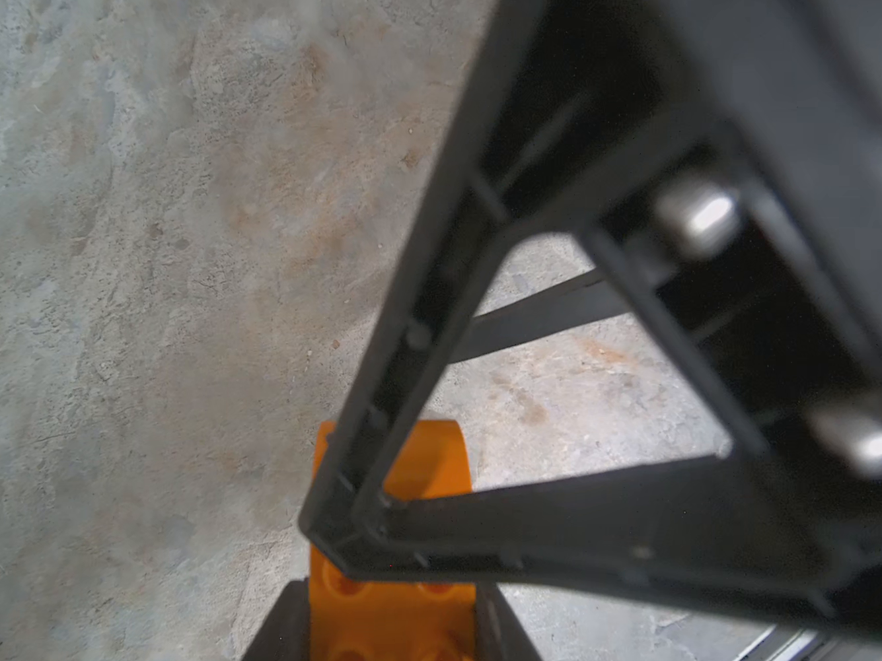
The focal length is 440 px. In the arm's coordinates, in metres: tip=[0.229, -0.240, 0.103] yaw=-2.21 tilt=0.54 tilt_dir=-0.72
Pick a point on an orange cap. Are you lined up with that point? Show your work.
Orange cap: pixel (392, 652)
Going straight down, the gripper lands at: (399, 601)
Error right in the image ≈ -0.003 m
Error up in the image ≈ 0.000 m
Image right, in the arm's axes = (cos(yaw), sin(yaw)) = (cos(-2.21), sin(-2.21)) = (-0.597, -0.803)
Image up, in the arm's axes = (-sin(yaw), cos(yaw)) = (0.803, -0.597)
Move = error right · image right + error up · image up = -0.003 · (-0.597, -0.803) + 0.000 · (0.803, -0.597) = (0.002, 0.002) m
Target = tip + move = (0.229, -0.240) + (0.002, 0.002) = (0.231, -0.238) m
Distance to move = √(0.002² + 0.002²) = 0.003 m
Lined up (within 0.02 m)? 0.003 < 0.02, so yes
